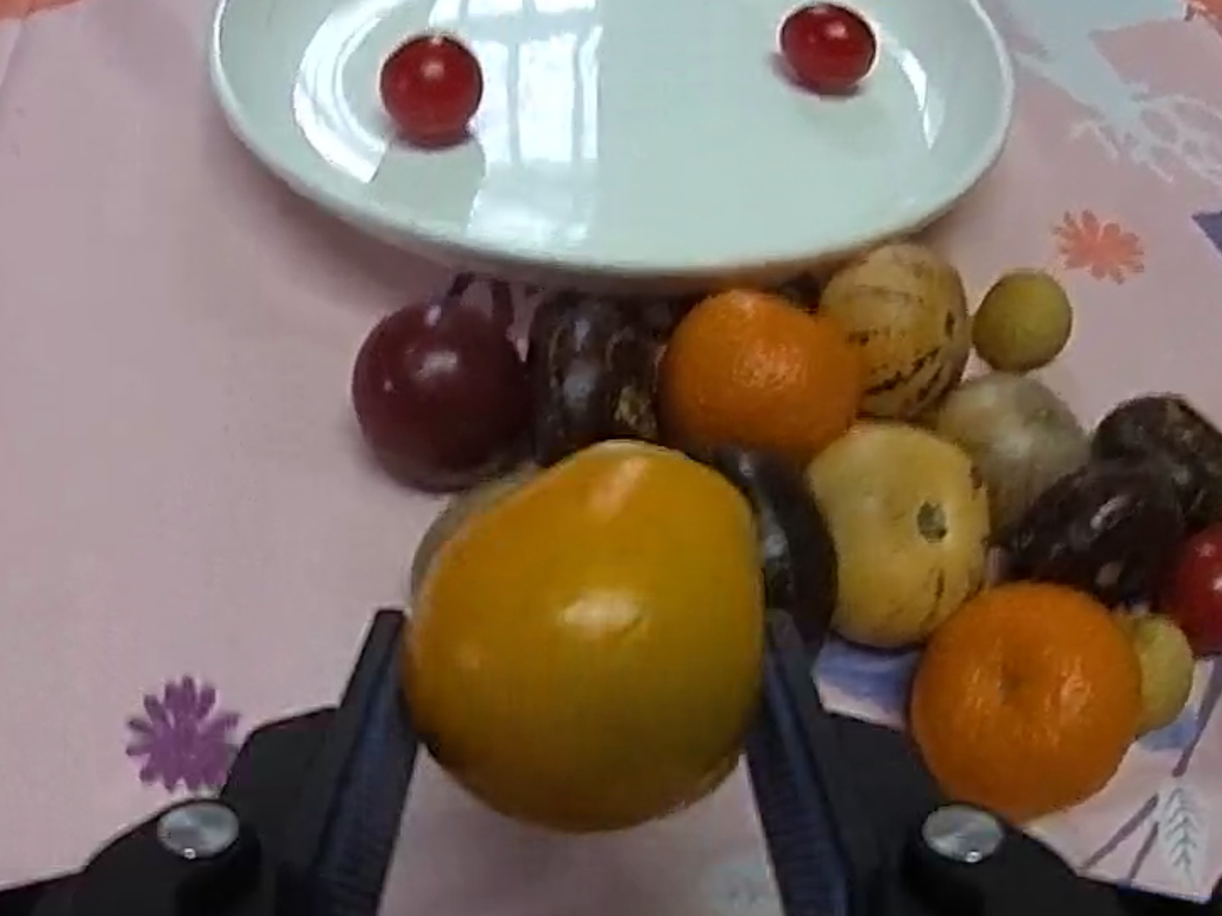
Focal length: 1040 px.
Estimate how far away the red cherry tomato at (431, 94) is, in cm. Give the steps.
True span ≈ 3.3 cm
Endpoints: (431, 36), (431, 147)
Span in pixels = 147 - 36 = 111 px
Depth = focal length × true span / span in pixels = 1040 × 3.3 / 111 = 30.9 cm
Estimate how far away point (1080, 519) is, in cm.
19.8
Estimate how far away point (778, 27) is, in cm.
36.1
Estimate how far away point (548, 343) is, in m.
0.220
